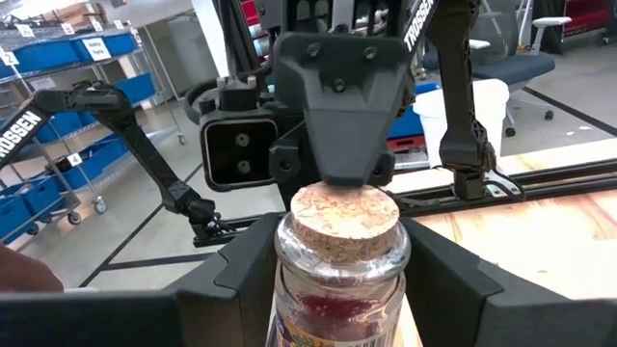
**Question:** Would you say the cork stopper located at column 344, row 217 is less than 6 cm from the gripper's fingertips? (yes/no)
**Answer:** Yes

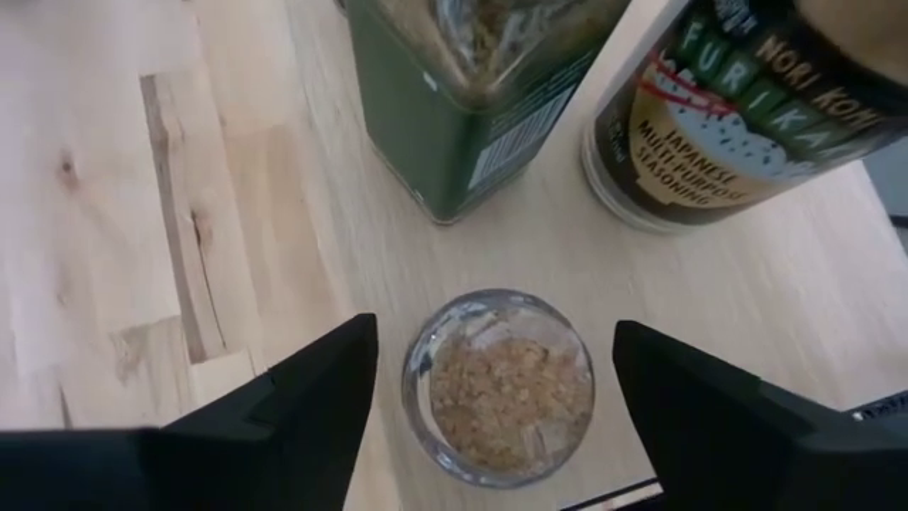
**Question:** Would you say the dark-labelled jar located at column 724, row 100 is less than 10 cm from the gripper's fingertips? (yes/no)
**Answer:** Yes

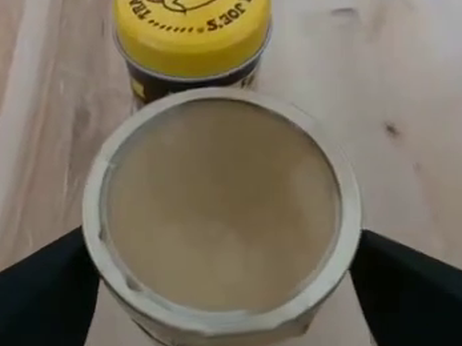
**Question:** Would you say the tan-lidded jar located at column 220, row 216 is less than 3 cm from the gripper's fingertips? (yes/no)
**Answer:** Yes

